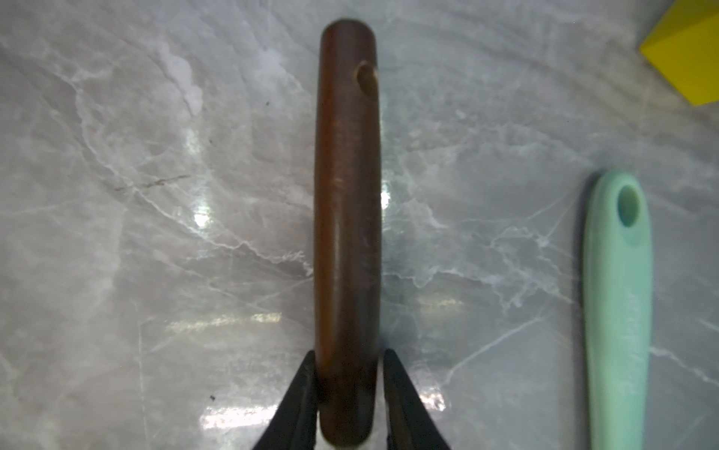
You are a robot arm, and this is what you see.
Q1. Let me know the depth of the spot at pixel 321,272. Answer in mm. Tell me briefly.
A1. Depth: 75 mm.

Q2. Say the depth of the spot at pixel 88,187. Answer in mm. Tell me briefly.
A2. It's about 92 mm away.

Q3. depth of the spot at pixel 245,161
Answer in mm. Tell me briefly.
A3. 91 mm from the camera.

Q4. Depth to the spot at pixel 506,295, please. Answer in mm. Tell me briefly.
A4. It's about 96 mm away.

